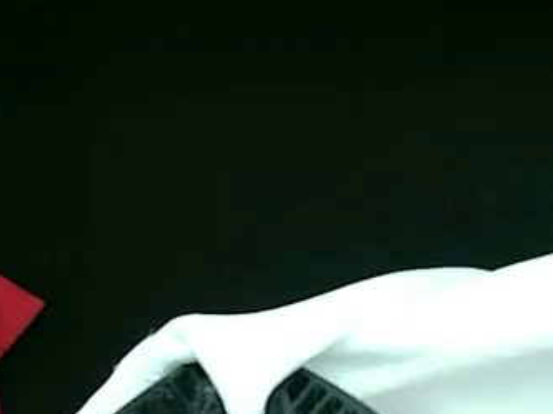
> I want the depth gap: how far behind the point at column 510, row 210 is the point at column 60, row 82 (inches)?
2.8
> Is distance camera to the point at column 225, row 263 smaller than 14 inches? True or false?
True
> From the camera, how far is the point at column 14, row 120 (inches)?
11.2
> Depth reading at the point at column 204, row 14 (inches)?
10.1
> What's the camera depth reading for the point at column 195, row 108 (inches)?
10.0
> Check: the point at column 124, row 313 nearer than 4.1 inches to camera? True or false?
False
